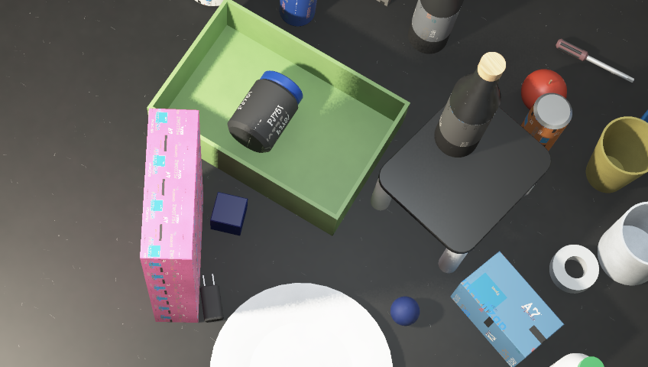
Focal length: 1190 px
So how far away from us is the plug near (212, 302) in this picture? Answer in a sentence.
In camera coordinates, the plug near (212, 302) has a depth of 159cm.
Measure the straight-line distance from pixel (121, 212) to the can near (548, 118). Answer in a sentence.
Measured in 3D, the distance from pixel (121, 212) to the can near (548, 118) is 59cm.
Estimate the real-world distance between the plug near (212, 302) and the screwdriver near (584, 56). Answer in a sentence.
The plug near (212, 302) and the screwdriver near (584, 56) sit about 66cm from each other.
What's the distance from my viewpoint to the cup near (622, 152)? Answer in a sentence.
From the viewpoint of this photo, the cup near (622, 152) is 170cm away.
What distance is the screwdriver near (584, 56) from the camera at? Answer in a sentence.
The screwdriver near (584, 56) is at a depth of 176cm.
